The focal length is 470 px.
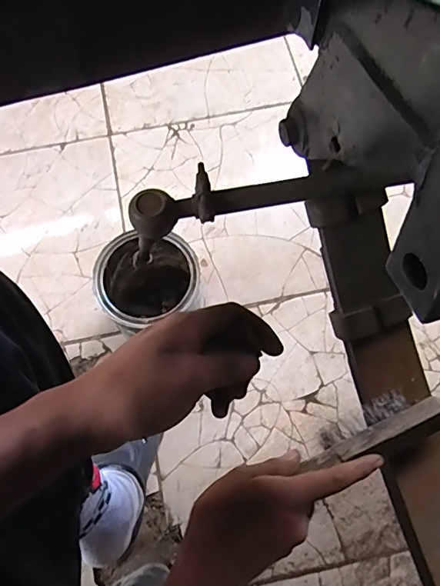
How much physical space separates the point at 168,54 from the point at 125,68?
3.3 cm

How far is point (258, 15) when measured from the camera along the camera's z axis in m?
0.34

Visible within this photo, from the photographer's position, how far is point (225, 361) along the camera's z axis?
0.960 feet

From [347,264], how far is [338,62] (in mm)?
192

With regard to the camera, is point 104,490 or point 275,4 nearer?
point 275,4

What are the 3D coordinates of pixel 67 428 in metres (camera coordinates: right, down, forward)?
(-0.085, 0.075, 0.258)

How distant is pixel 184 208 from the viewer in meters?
0.41

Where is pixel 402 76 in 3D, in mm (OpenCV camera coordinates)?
(96, -114, 246)

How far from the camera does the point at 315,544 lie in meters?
0.67

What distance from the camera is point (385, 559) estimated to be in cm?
65.7

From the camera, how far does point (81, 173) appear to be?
0.89 m

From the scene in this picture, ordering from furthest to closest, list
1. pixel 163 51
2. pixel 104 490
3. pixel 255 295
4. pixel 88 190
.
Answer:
1. pixel 88 190
2. pixel 255 295
3. pixel 104 490
4. pixel 163 51

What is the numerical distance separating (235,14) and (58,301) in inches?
23.48

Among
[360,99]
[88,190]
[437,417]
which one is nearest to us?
[360,99]

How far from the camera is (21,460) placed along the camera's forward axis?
25.5cm

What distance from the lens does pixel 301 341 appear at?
76.8cm

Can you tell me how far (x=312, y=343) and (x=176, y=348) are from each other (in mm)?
522

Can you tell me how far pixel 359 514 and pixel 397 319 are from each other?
37.7 cm

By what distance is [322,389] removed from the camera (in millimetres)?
742

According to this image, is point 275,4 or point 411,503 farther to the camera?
point 411,503

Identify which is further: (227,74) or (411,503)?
(227,74)

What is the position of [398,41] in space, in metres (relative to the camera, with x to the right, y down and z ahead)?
(0.092, -0.130, 0.241)

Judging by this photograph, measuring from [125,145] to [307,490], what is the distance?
2.439 feet
